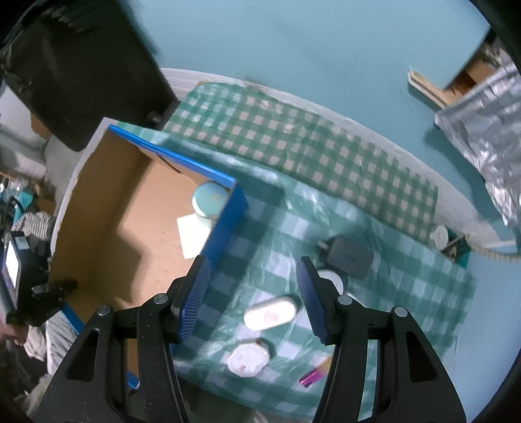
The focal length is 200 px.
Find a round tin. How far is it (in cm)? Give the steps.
Pixel: (210, 199)
Endpoints: (193, 192), (224, 207)
Size in the image = √((224 - 193)² + (207 - 192)²) = 34 px
Physical size ≈ 3.6 cm
Depth = focal length × physical size / size in the image = 200 × 3.6 / 34 = 21.2 cm
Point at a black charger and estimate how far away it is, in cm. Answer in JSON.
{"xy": [349, 257], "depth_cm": 23.1}
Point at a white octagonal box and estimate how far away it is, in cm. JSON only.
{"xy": [248, 360], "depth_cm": 23.0}
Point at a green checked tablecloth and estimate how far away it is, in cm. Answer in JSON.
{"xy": [391, 280], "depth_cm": 25.1}
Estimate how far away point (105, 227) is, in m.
0.30
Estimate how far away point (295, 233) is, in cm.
28.0
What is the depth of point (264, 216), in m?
0.29
